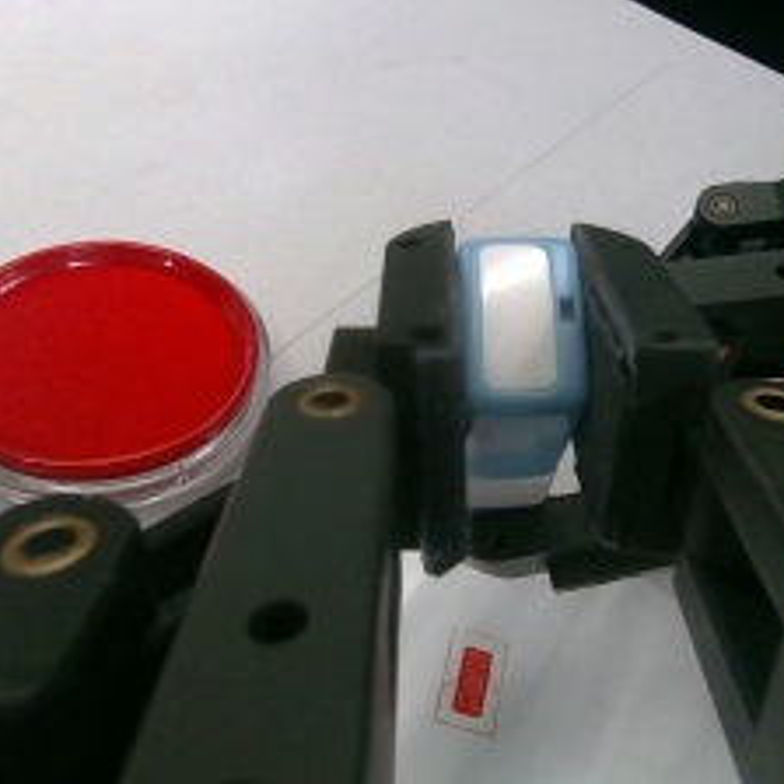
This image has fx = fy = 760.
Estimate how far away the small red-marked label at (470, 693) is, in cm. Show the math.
Actual size ≈ 2.1 cm
Opposite edges: (463, 730), (483, 634)
Apparent size = √((483 − 463)² + (730 − 634)²) = 98 px
Distance from the camera = focal length × actual size ÷ apparent size = 760 × 2.1 ÷ 98 = 16.3 cm
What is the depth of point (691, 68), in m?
0.41
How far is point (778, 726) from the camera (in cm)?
6.1
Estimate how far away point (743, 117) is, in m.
0.39
